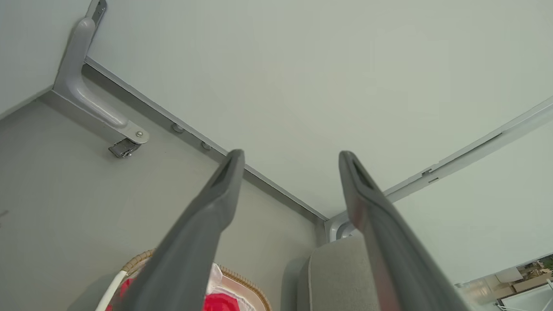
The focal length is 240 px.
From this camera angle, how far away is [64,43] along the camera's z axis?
405 millimetres

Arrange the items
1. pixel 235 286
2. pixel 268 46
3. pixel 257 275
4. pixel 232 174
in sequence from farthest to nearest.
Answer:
pixel 257 275
pixel 268 46
pixel 235 286
pixel 232 174

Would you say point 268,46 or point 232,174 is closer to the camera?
point 232,174

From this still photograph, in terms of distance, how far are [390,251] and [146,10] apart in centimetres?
63.3

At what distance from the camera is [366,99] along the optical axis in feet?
2.017

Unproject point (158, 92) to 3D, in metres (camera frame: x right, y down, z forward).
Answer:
(-0.311, -0.169, 0.623)

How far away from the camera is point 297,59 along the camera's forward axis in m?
0.552

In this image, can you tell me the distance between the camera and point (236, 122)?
0.678 metres

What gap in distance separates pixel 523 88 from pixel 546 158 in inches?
12.95

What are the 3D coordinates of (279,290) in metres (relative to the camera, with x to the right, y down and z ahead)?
(0.010, 0.392, 0.697)

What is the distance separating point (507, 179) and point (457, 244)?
1.383 ft

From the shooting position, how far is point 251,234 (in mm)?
745

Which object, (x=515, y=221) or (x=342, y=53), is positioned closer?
(x=342, y=53)

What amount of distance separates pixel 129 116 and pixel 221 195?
28.11 inches

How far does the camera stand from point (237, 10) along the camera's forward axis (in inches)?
19.21

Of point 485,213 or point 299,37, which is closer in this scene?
point 299,37

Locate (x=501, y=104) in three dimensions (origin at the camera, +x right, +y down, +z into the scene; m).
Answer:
(0.619, -0.140, 0.599)

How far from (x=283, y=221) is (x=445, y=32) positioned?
29.05 inches

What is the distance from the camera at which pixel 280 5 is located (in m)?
0.477

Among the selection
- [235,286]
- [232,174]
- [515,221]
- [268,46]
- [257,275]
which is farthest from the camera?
[515,221]

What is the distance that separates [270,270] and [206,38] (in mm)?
656

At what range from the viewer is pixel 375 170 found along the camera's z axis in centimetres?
78.1

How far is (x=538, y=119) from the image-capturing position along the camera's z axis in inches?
23.94
